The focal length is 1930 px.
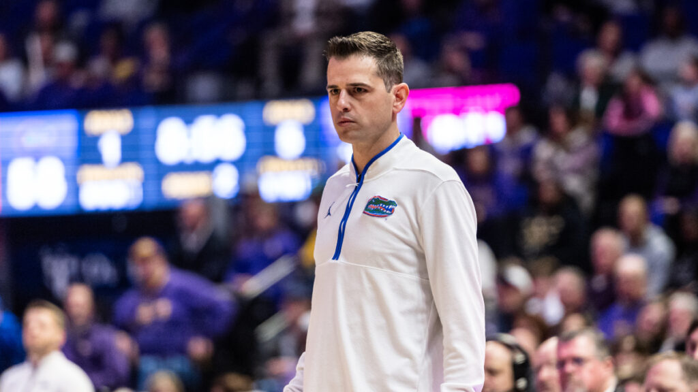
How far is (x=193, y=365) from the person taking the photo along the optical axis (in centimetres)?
1716

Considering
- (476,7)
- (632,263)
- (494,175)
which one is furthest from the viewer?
(476,7)

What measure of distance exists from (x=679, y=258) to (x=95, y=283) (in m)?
8.03

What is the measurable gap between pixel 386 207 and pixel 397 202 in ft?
0.11

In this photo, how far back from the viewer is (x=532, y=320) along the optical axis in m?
13.9

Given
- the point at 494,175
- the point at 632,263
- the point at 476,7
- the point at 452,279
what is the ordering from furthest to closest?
the point at 476,7 → the point at 494,175 → the point at 632,263 → the point at 452,279

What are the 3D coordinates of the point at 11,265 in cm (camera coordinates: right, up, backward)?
(-395, -82, -2255)

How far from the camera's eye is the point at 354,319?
16.9 feet

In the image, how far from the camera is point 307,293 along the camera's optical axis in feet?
58.7

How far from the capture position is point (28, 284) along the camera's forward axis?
2255cm

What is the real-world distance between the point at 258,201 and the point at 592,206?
3.58 metres

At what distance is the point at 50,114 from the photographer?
22.4 meters

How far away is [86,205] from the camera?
22172mm

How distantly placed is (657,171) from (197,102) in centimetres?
610

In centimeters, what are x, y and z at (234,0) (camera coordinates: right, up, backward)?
(-164, 280, -2755)

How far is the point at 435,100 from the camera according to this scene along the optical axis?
20.7 metres

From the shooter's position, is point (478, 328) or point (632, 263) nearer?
point (478, 328)

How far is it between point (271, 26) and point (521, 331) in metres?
12.6

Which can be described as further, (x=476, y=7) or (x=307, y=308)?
(x=476, y=7)

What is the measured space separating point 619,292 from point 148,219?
319 inches

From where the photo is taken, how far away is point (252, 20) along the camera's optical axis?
85.8 feet

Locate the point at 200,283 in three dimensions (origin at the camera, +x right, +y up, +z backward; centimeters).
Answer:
(-138, -81, -1791)

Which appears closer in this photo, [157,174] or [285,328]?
[285,328]
